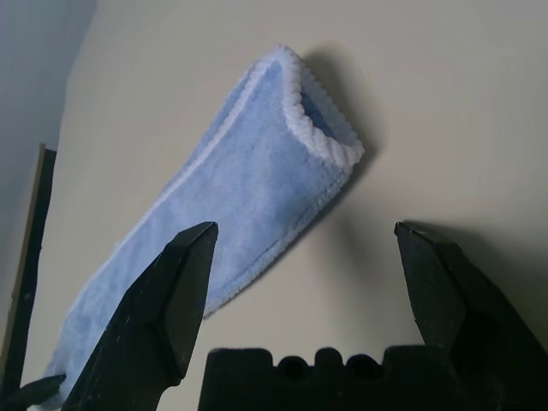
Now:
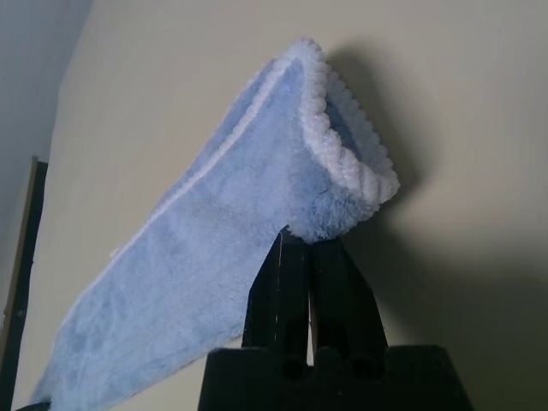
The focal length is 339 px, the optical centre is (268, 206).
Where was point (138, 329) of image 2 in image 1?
hidden
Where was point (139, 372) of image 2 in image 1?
hidden
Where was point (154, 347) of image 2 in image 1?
hidden
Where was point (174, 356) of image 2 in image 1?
hidden
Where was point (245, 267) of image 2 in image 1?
[249, 250]
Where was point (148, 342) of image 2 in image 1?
hidden
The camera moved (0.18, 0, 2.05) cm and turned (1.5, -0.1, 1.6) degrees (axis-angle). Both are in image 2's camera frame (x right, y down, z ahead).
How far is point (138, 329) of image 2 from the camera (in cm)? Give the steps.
Match in image 1: hidden, so can't triangulate
Estimated depth ≈ 21.9 cm
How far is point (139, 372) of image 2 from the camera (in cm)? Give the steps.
Match in image 1: hidden, so can't triangulate
Estimated depth ≈ 21.4 cm
